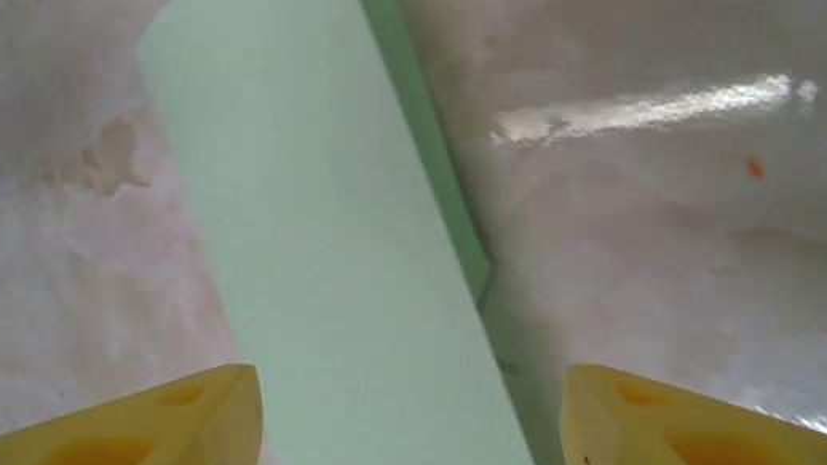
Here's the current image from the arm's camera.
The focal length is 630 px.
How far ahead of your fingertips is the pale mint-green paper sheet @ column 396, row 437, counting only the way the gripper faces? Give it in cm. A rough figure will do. 5 centimetres
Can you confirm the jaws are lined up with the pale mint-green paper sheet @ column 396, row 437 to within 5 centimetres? Nope
